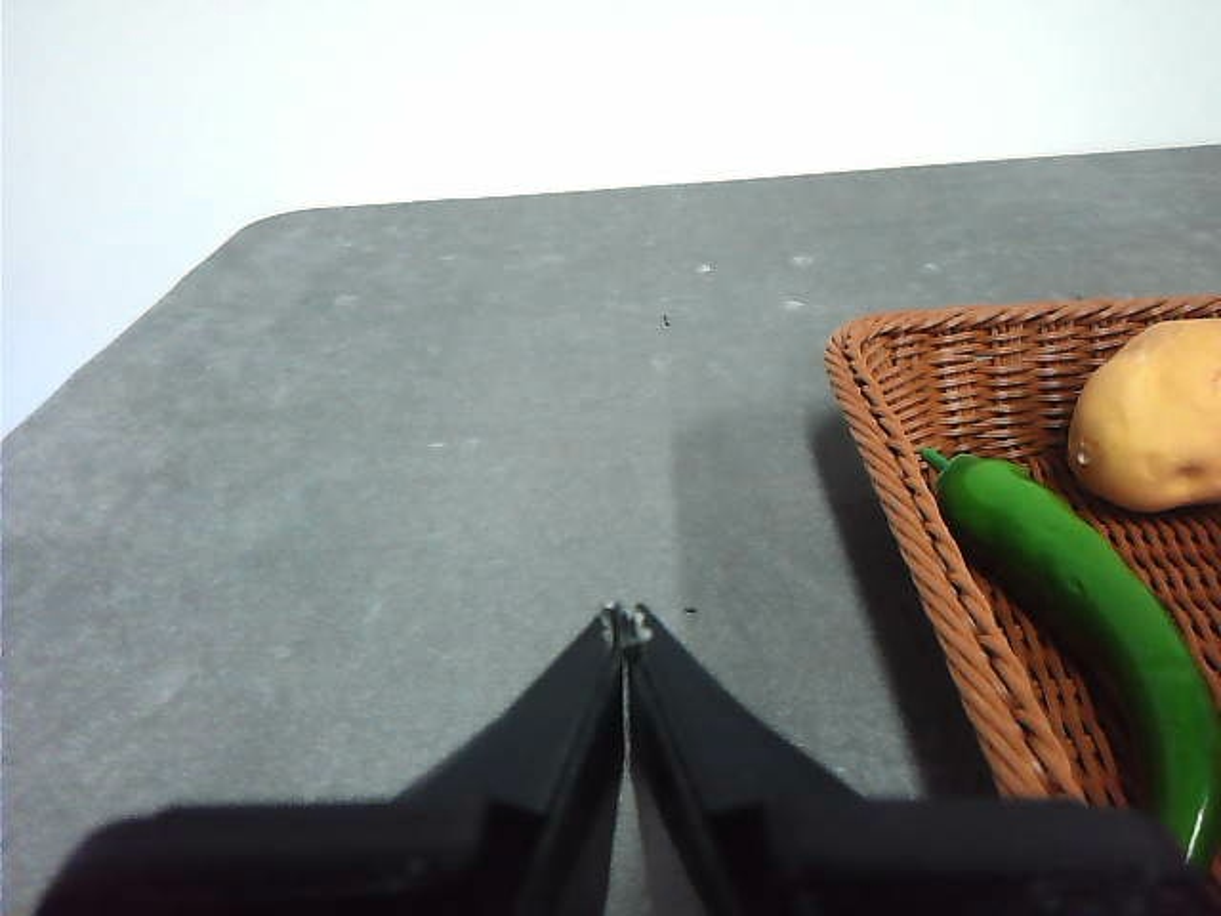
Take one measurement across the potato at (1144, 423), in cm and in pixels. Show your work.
Physical span ≈ 6.3 cm
Edge pixels: (1144, 331), (1144, 510)
Span in pixels = 510 - 331 = 179 px
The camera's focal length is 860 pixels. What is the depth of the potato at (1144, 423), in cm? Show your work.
Depth = focal length * physical span / span in pixels = 860 * 6.3 / 179 = 30.3 cm
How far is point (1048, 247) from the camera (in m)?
0.561
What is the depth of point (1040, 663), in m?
0.257
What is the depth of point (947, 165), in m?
0.719
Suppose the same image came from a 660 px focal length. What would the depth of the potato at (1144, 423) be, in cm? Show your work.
Depth = focal length * physical span / span in pixels = 660 * 6.3 / 179 = 23.2 cm
